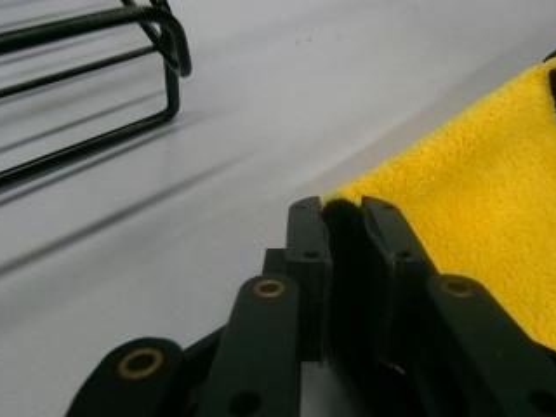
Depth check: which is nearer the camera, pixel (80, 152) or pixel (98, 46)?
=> Pixel (80, 152).
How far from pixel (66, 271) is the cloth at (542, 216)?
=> ~14.5 centimeters.
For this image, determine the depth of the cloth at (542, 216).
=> ~11.6 centimeters.
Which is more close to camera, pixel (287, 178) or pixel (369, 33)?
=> Pixel (287, 178).
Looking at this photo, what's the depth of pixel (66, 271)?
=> ~10.8 centimeters.
